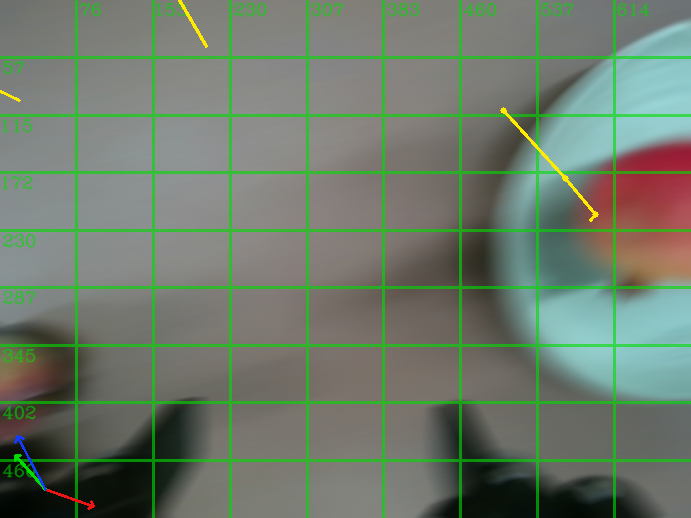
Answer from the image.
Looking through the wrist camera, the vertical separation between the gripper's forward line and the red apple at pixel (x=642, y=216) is 3.0 inches up.
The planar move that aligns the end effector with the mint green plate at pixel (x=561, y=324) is 6.0 inches to the right and 0.2 inches up.
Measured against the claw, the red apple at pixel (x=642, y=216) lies right.
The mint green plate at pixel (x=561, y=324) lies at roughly 10.7 inches from the camera.
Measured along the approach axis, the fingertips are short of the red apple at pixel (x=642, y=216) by 1.2 inches.
